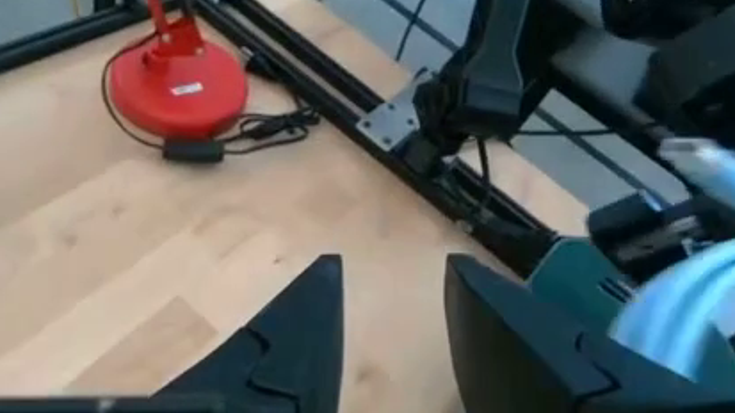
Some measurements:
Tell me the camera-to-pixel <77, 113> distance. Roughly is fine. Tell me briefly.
Approximately 22 inches.
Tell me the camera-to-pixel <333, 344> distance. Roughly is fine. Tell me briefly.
Approximately 3 inches.
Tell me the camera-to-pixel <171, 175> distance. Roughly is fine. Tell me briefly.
Approximately 22 inches.
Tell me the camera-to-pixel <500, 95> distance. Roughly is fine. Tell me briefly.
Approximately 23 inches.
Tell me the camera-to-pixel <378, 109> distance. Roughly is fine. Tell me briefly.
Approximately 28 inches.
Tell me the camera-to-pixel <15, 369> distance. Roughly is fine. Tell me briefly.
Approximately 16 inches.
